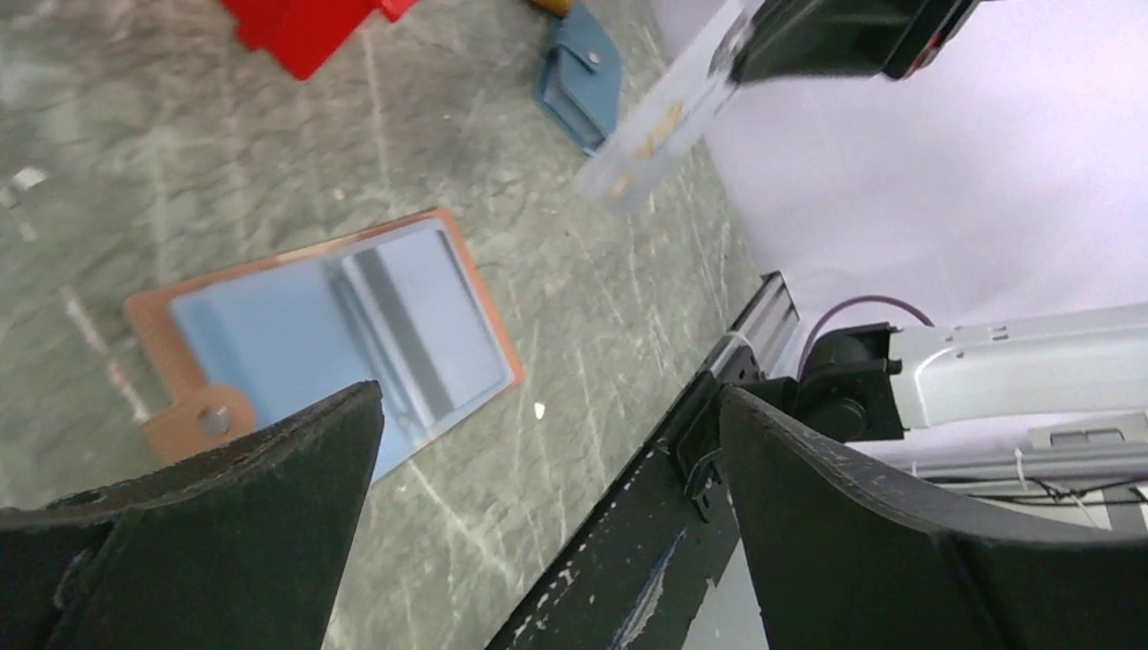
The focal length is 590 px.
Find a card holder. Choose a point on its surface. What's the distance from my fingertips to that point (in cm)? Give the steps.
Where the fingertips would meet: pixel (548, 397), depth ≈ 14.9 cm
Card holder: pixel (580, 81), depth ≈ 42.2 cm
Forward = object depth - fingertip depth = 42.2 - 14.9 = 27.3 cm
Right of the fingertips ≈ 1.2 cm
Down from the fingertips ≈ -19.6 cm
Total distance = √(forward² + right² + down²) = √(27.3² + 1.2² + (-19.6)²) = 33.6 cm
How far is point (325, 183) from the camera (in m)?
0.273
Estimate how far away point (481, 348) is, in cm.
30.3
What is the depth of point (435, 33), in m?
0.355
